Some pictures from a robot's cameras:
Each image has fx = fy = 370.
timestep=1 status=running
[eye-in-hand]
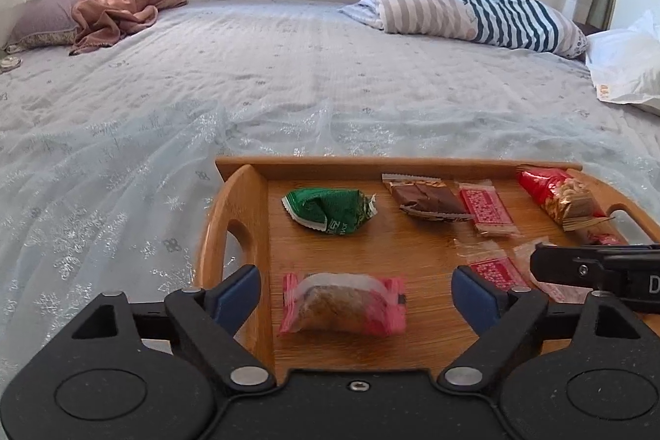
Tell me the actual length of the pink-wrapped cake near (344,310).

64 mm

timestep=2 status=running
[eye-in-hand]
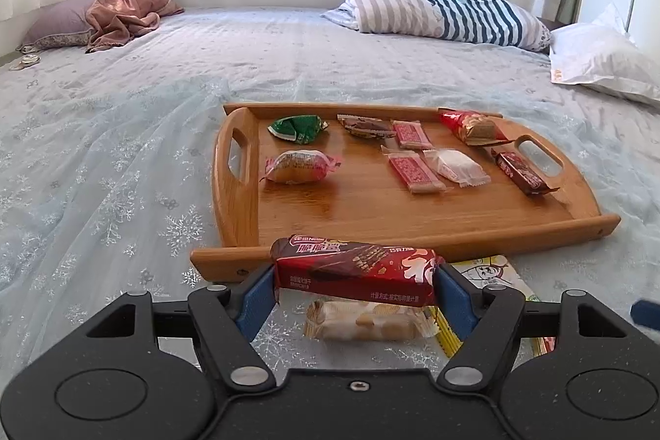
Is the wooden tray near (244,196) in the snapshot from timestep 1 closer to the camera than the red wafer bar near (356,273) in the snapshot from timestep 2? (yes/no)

no

